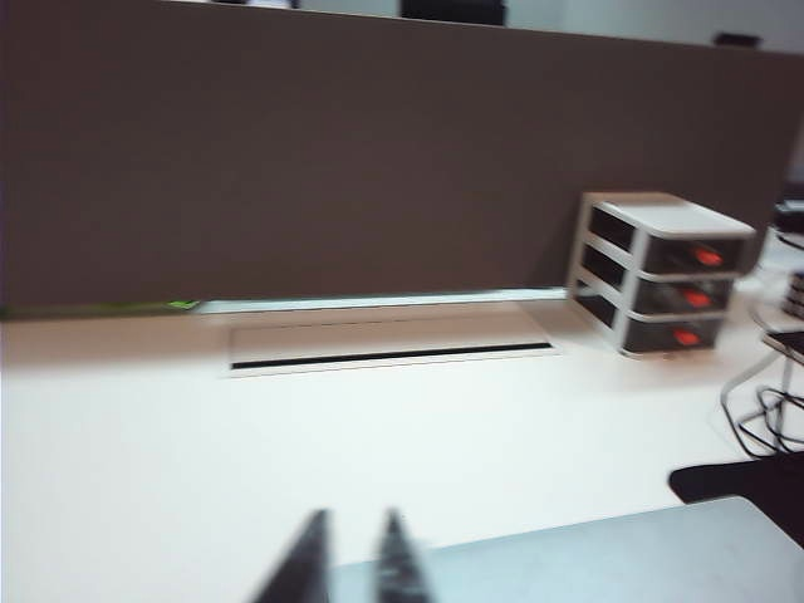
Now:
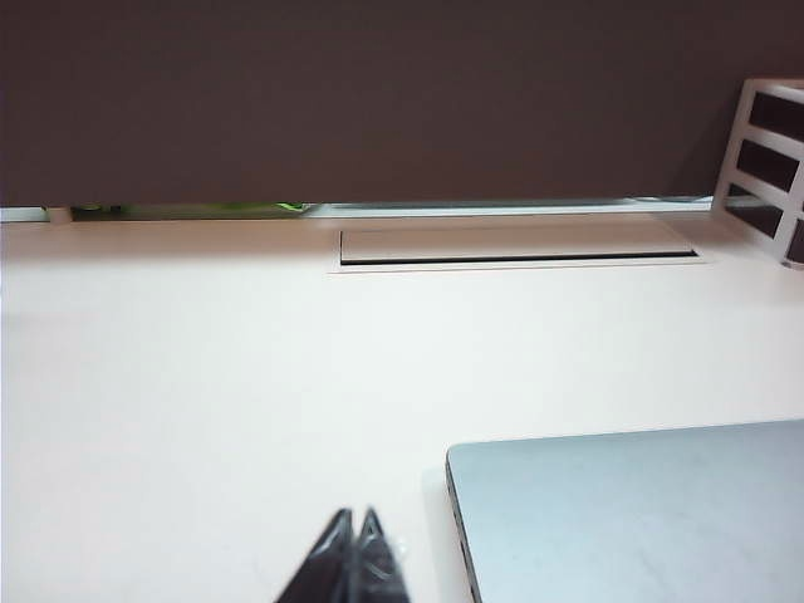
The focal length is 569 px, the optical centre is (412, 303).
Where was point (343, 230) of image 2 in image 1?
[233, 327]
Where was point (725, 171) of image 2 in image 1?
[572, 267]
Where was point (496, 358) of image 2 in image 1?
[376, 465]
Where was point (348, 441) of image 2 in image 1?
[236, 568]
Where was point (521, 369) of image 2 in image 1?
[398, 475]
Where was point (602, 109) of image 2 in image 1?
[468, 217]
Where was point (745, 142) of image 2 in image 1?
[586, 246]
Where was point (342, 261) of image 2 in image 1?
[232, 364]
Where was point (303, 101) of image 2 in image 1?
[192, 209]
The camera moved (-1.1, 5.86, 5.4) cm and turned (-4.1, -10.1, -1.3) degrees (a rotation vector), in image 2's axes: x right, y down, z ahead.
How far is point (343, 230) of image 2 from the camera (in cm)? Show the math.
Same point in image 1: (233, 327)
Lens distortion: small
Corrected for the turn = (233, 327) rotated by (4.1, 10.1, 1.3) degrees = (339, 283)
Parallax in y = 283 - 230 = 53 px
Pixels from centre = 283 - 303 = -20 px
Depth = (focal length * move down - pixels from centre * move ahead) / parallax = (569 * 5.86 - (-20) * 5.4) / 53 = (3334.34 - (-108)) / 53 = 3442.34 / 53 = 64.9 cm
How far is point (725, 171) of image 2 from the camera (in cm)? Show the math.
Same point in image 1: (572, 267)
Lens distortion: small
Corrected for the turn = (572, 267) rotated by (4.1, 10.1, 1.3) degrees = (690, 227)
Parallax in y = 227 - 171 = 56 px
Pixels from centre = 227 - 303 = -76 px
Depth = (focal length * move down - pixels from centre * move ahead) / parallax = (569 * 5.86 - (-76) * 5.4) / 56 = (3334.34 - (-410.4)) / 56 = 3744.74 / 56 = 66.9 cm
